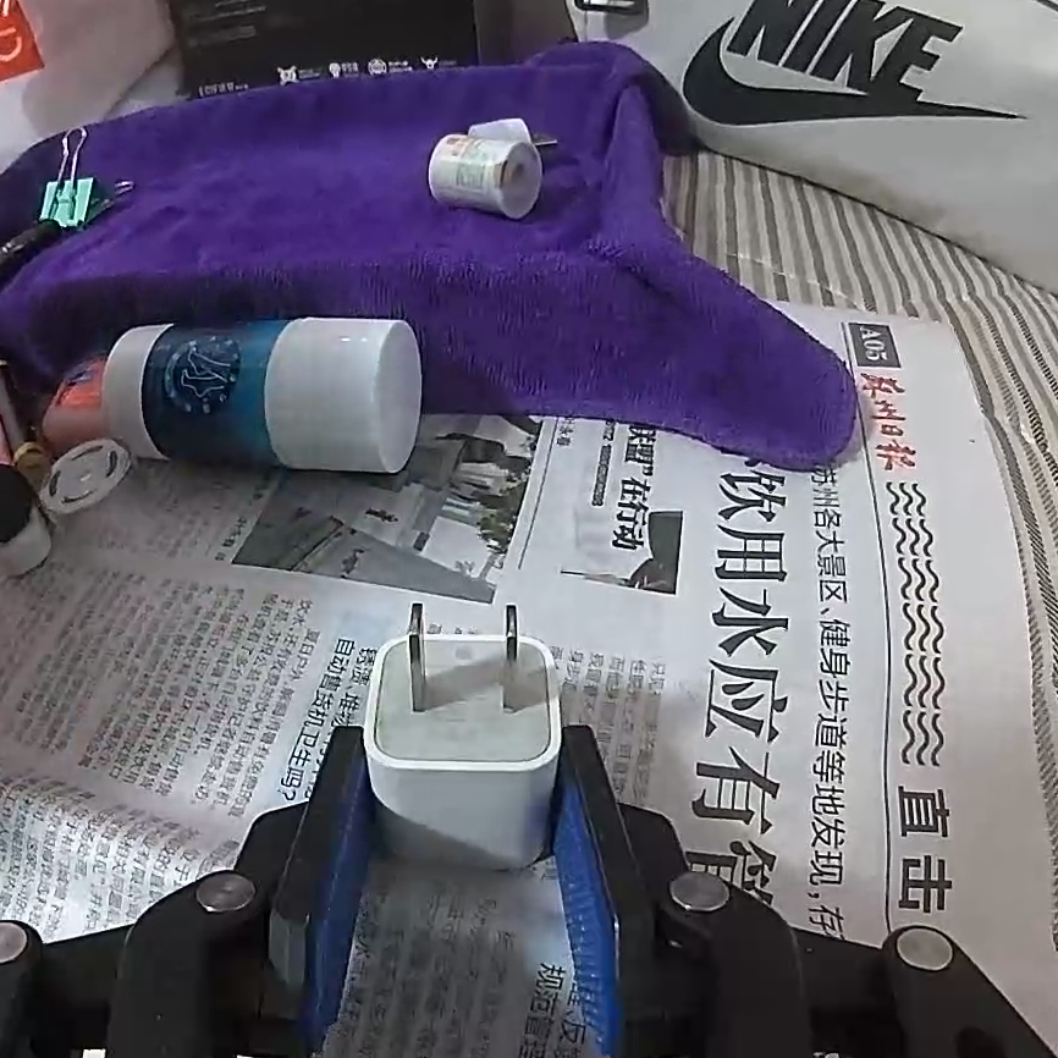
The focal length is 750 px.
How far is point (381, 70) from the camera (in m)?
0.39
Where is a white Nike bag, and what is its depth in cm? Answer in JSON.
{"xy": [952, 22], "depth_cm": 17.7}
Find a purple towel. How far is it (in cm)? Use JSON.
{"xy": [287, 198], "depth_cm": 28.6}
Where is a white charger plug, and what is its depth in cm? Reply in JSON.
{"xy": [463, 717], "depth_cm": 10.2}
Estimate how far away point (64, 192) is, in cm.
30.4
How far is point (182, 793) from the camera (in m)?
0.12
